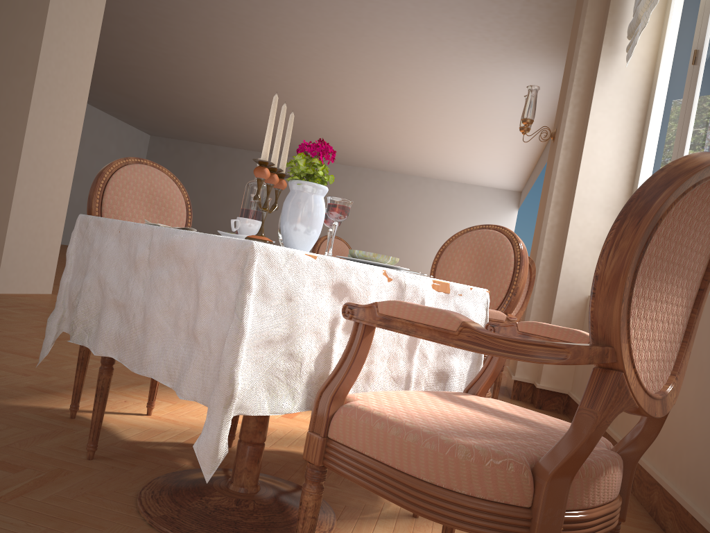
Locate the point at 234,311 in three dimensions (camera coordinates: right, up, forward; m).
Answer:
(-0.21, -0.06, 1.06)

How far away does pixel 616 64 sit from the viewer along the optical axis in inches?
160

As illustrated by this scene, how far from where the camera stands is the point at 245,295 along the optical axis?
41.4 inches

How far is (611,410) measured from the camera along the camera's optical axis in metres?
0.87

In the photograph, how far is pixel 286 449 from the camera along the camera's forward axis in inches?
85.9

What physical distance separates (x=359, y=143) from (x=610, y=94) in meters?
12.0

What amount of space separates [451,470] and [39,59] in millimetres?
5058

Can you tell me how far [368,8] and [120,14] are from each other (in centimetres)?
436

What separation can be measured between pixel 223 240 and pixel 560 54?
8.09 metres

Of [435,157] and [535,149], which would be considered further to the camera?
[435,157]

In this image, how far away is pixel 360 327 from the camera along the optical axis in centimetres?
107

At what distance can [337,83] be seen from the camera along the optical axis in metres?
11.1

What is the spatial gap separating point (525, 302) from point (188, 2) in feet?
24.2

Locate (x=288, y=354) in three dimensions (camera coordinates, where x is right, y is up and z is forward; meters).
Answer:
(-0.12, -0.15, 1.14)

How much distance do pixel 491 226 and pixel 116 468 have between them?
1.49 m

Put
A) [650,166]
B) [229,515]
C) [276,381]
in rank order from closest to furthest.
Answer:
[276,381]
[229,515]
[650,166]

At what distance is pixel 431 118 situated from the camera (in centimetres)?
1225

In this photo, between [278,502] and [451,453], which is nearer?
[451,453]

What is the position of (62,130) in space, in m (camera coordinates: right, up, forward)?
(-2.47, 1.21, 5.20)

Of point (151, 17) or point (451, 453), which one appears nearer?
point (451, 453)

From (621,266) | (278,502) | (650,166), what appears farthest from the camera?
(650,166)

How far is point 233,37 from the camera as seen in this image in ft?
32.0

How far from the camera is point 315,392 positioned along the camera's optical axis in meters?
1.20
